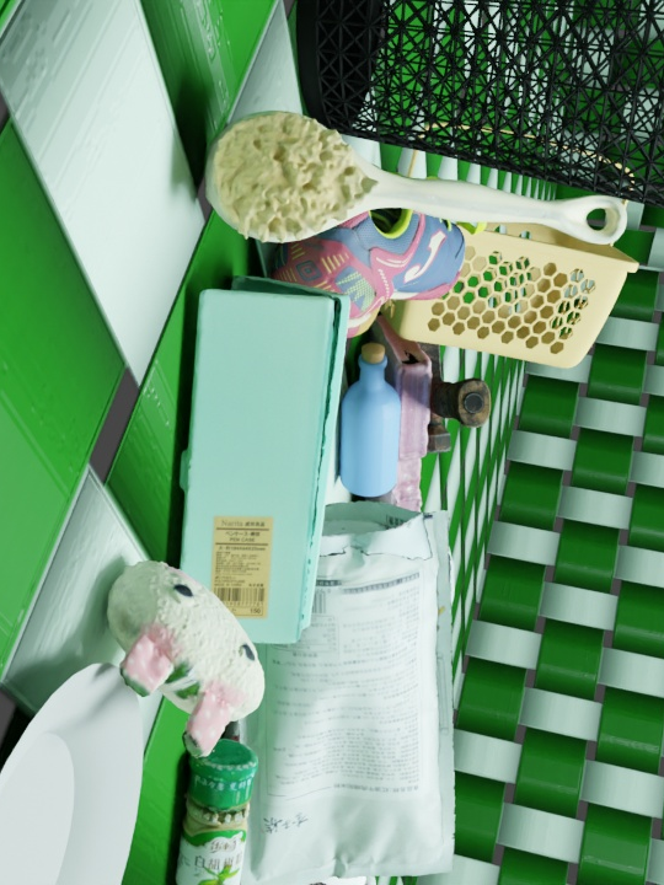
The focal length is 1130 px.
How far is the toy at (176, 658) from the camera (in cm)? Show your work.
Opposite edges: (116, 577), (246, 717)
Real size ≈ 8.7 cm
Size in the image = √((246 − 116)² + (717 − 577)²) = 191 px
Depth = focal length × real size ÷ size in the image = 1130 × 8.7 ÷ 191 = 51.5 cm
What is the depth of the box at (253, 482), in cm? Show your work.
Opposite edges: (292, 284), (255, 644)
Real size ≈ 18.4 cm
Size in the image = √((292 − 255)² + (644 − 284)²) = 362 px
Depth = focal length × real size ÷ size in the image = 1130 × 18.4 ÷ 362 = 57.4 cm
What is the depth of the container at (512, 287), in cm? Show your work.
Opposite edges: (389, 305), (595, 341)
Real size ≈ 16.7 cm
Size in the image = √((595 − 389)² + (341 − 305)²) = 209 px
Depth = focal length × real size ÷ size in the image = 1130 × 16.7 ÷ 209 = 90.3 cm
